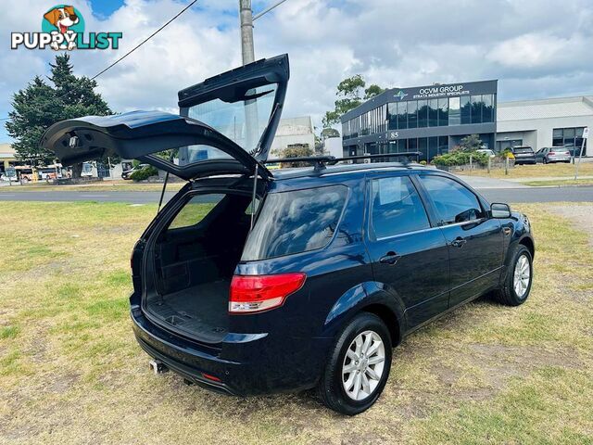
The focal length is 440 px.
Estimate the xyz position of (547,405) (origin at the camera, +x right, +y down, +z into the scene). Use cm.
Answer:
(172, 126, 301)

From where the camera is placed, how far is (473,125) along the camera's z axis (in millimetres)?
44625

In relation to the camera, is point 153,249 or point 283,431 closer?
point 283,431

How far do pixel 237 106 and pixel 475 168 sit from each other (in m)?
30.9

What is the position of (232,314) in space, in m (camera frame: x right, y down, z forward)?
(-0.39, 0.55, 2.62)

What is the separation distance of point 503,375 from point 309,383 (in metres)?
1.67

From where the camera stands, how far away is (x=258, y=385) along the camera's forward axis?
8.66ft

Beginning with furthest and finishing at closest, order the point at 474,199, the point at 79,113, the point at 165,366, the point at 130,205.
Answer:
the point at 79,113 → the point at 130,205 → the point at 474,199 → the point at 165,366

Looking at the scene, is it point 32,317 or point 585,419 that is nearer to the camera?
point 585,419

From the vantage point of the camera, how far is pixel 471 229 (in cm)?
409

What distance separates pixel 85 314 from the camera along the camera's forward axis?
519 centimetres

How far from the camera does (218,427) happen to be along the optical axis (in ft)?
9.64

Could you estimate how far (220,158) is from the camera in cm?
326

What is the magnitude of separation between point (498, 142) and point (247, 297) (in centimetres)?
5799

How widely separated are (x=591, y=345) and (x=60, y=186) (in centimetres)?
4253

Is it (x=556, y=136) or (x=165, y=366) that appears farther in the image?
(x=556, y=136)

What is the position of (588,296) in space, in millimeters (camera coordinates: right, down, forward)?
(3349, 844, 5023)

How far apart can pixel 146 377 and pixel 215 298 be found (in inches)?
33.8

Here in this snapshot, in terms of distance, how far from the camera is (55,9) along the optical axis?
63.3 feet

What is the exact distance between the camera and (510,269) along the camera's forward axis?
465 centimetres

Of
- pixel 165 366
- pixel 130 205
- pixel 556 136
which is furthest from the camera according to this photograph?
pixel 556 136

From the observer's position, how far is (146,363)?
3924mm

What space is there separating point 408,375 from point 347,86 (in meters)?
77.6
